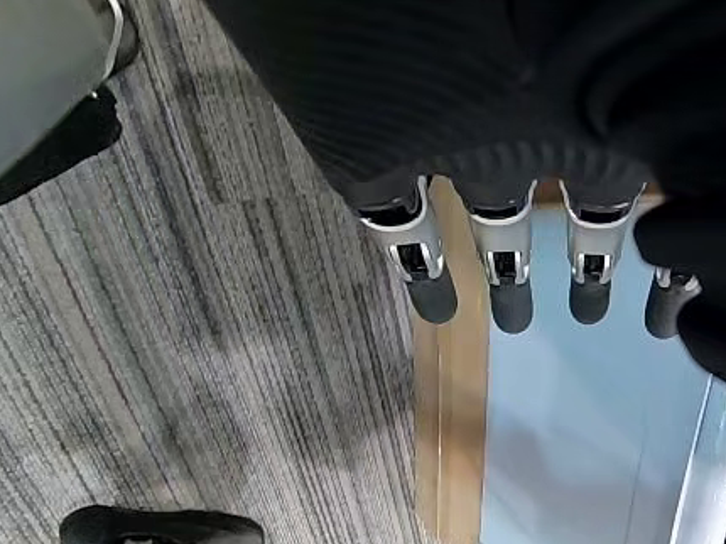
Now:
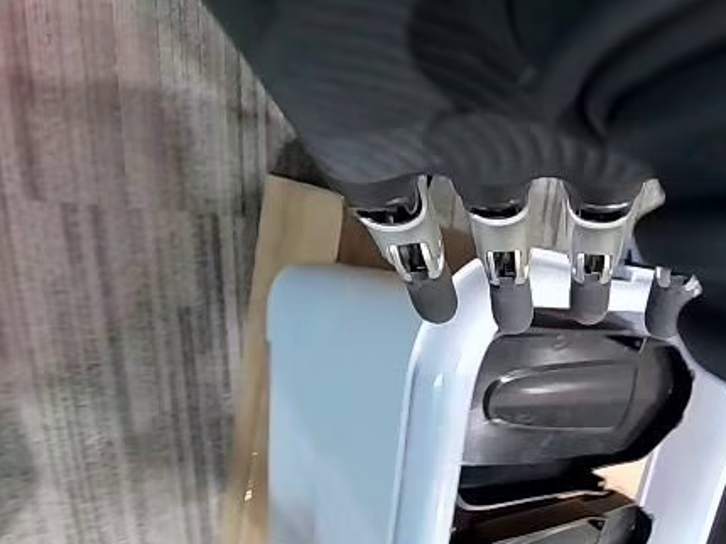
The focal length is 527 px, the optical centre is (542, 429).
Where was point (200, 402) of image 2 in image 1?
[383, 372]
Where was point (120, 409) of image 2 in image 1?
[322, 386]
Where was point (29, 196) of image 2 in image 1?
[215, 200]
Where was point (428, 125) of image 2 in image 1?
on the gripper
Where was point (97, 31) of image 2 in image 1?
hidden
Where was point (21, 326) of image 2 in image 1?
[233, 323]
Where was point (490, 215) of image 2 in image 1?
on the gripper
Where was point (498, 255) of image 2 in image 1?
on the gripper
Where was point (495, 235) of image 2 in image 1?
on the gripper
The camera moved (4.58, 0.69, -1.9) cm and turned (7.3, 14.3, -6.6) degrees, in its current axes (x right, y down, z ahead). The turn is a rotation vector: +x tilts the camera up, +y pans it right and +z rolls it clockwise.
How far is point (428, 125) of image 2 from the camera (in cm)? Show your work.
Match in image 1: it moves with the camera, so can't triangulate
Depth by eye ≈ 7.4 cm
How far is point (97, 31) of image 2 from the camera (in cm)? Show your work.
Match in image 1: hidden, so can't triangulate
Depth by eye ≈ 45.6 cm
